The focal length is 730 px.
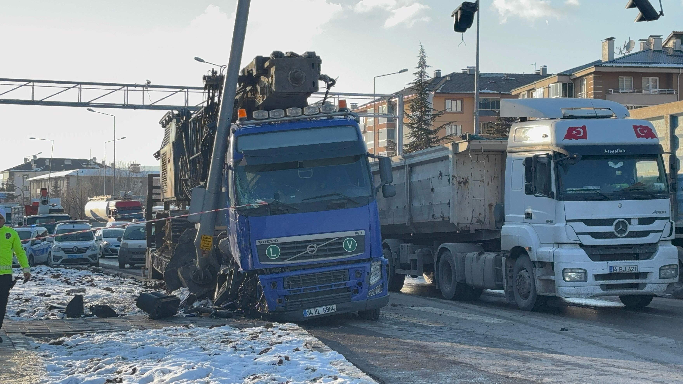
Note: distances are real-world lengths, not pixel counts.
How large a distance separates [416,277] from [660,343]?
412 inches

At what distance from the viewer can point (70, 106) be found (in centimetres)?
3494

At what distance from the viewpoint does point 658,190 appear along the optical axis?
12.0 metres

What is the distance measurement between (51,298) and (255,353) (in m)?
8.17

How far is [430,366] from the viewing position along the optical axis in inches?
313

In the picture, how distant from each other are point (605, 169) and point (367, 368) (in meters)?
6.17

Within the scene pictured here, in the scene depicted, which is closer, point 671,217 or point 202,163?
point 671,217

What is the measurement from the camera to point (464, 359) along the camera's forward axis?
8.35 metres

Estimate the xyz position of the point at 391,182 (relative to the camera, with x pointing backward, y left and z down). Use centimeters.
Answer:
(-1187, -80, -15)

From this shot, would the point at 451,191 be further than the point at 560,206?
Yes

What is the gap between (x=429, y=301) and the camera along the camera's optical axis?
1487 centimetres

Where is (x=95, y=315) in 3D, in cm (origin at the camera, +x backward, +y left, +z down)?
(-1205, 404, 203)

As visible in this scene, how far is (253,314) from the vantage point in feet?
38.3

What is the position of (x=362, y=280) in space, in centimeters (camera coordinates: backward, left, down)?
(-1102, -32, 133)

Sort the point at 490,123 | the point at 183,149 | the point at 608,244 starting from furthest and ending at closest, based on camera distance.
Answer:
the point at 490,123
the point at 183,149
the point at 608,244

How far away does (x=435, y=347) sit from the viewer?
919 cm

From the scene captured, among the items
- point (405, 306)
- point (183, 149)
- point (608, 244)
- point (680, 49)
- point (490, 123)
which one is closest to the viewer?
point (608, 244)

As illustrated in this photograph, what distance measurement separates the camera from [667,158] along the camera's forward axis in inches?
505

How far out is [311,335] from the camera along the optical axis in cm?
945

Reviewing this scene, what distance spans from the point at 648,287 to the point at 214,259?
293 inches

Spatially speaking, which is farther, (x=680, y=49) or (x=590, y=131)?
(x=680, y=49)

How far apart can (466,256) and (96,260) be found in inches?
718

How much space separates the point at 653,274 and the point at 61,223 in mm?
24495
